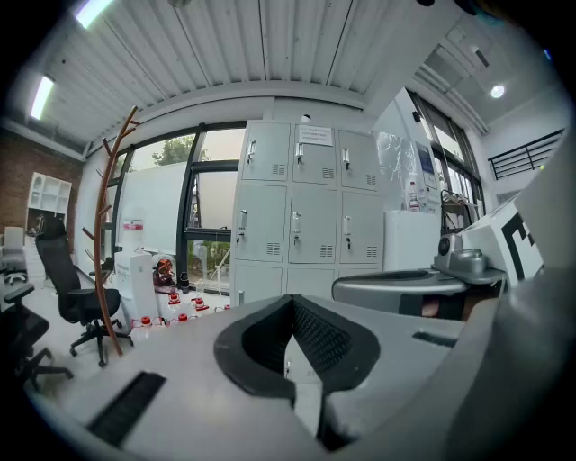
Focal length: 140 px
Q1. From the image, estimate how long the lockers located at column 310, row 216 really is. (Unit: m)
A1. 0.434 metres.

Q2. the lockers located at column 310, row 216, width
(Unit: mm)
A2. 258 millimetres.

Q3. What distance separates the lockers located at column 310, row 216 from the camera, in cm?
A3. 73.3 centimetres.

